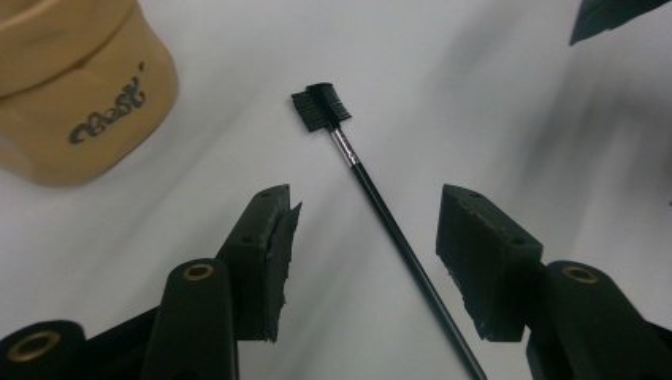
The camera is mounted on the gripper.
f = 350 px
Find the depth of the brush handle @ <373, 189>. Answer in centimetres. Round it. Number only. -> 17
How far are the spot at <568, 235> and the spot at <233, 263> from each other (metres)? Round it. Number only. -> 0.18
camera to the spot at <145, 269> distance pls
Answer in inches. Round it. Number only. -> 6
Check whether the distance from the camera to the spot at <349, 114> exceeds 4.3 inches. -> yep
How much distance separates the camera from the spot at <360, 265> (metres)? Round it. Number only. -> 0.16
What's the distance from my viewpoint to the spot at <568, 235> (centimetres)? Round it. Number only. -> 18
